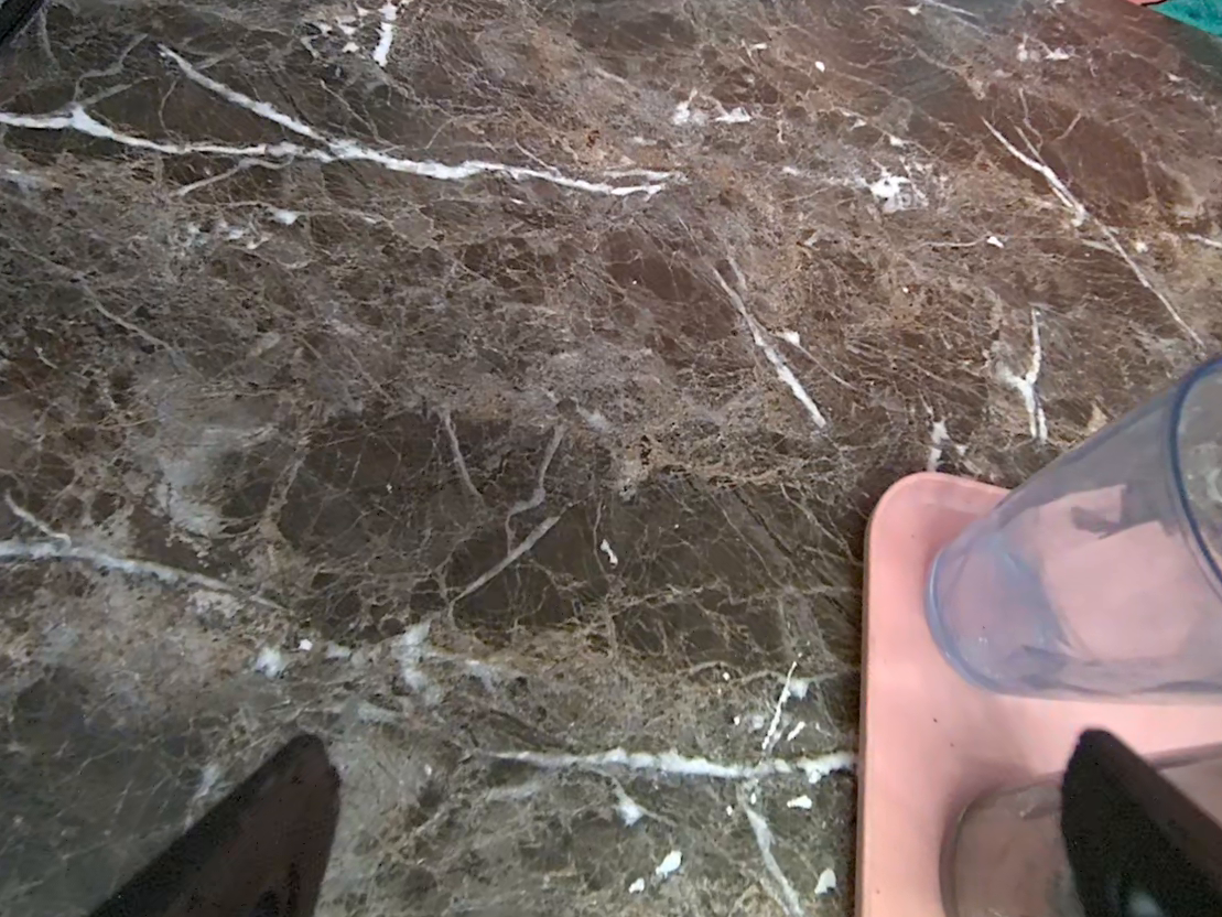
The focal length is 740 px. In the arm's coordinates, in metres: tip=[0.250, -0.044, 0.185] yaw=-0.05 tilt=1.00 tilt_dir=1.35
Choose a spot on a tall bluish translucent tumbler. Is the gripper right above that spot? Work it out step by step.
Tall bluish translucent tumbler: pixel (1100, 579)
Spot straight below the gripper: (541, 791)
Offset right in the image ≈ 0.136 m
Offset up in the image ≈ 0.046 m
Image right, in the arm's axes = (cos(yaw), sin(yaw)) = (cos(-0.05), sin(-0.05)) = (0.999, -0.050)
Image up, in the arm's axes = (-sin(yaw), cos(yaw)) = (0.050, 0.999)
Move = offset right * image right + offset up * image up = 0.136 * (0.999, -0.050) + 0.046 * (0.050, 0.999) = (0.138, 0.039) m
Goal = tip + move = (0.250, -0.044) + (0.138, 0.039) = (0.388, -0.005) m
Length of the move = sqrt(0.138^2 + 0.039^2) = 0.143 m
Lined up (within 0.02 m)? 0.143 >= 0.02, so no
